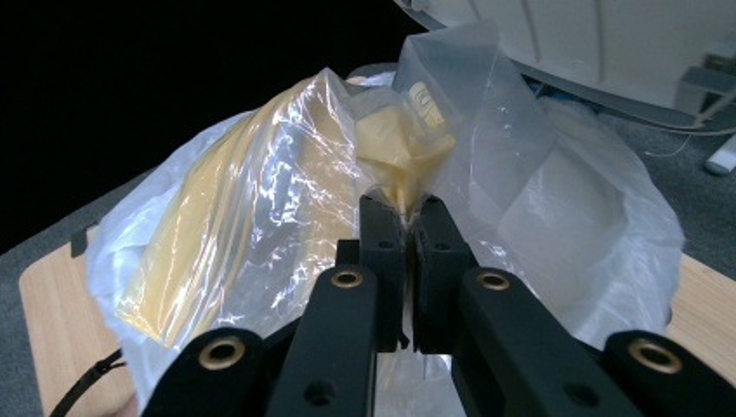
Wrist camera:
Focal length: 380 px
In camera coordinates, the point at 575,158 has a depth of 18.5 centimeters.
Depth-wise, of the point at 702,301 and the point at 639,193, the nearer is the point at 639,193.
The point at 73,348 and the point at 702,301 sit about 66.0 centimeters from each other.
From the lens, the point at 624,58 is about 14.7 centimeters away.
The camera's distance to the point at 596,129 comes out to 18.2 centimeters.
Measured from the camera, the closer of the point at 599,271 and the point at 73,348 is the point at 599,271.
